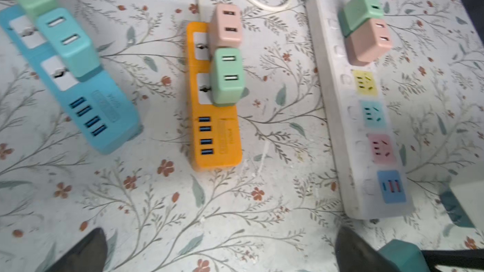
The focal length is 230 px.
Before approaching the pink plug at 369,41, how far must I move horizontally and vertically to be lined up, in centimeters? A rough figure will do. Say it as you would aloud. Right: nineteen centimetres; up: three centimetres.
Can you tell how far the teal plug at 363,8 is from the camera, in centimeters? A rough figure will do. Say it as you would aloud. Thirty centimetres.
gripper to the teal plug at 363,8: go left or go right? Right.
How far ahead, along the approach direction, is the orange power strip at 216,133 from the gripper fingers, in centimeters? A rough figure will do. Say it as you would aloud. Fourteen centimetres.
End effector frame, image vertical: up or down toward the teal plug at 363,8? Up.
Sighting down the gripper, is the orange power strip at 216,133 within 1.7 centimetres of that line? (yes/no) No.
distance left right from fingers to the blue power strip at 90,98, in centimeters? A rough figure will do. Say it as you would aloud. Left: twelve centimetres.
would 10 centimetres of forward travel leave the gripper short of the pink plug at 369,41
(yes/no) Yes.
